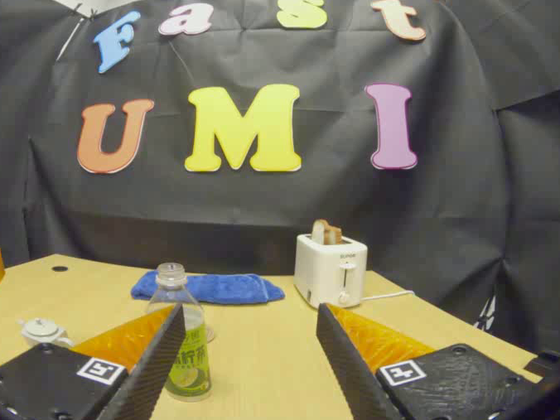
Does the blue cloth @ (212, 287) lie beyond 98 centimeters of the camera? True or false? false
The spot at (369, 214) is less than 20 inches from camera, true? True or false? false
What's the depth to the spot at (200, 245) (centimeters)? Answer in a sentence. The distance from the camera to the spot at (200, 245) is 76.2 centimeters.
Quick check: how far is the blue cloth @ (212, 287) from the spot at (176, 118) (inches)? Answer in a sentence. The spot at (176, 118) lies at a distance from the blue cloth @ (212, 287) of about 23.7 inches.
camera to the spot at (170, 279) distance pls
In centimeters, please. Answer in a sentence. The spot at (170, 279) sits 22.5 centimeters from the camera.
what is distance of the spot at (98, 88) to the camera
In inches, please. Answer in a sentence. From the lens, the spot at (98, 88) is about 31.0 inches away.
